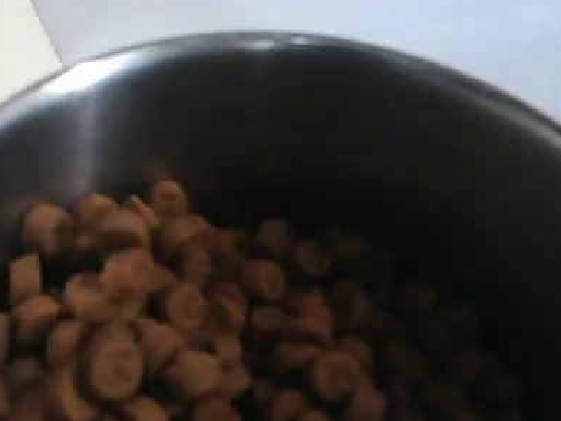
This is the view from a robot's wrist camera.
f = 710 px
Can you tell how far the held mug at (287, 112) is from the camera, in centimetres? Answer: About 12.0 cm from the camera.
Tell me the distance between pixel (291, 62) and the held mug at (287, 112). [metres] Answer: Close to 0.009 m.
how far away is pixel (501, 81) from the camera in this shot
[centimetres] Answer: Maybe 34.1 cm.
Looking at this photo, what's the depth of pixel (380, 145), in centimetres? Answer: Somewhere near 12.3 cm.
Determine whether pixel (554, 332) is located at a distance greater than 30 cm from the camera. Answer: no
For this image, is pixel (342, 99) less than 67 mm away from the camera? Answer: no
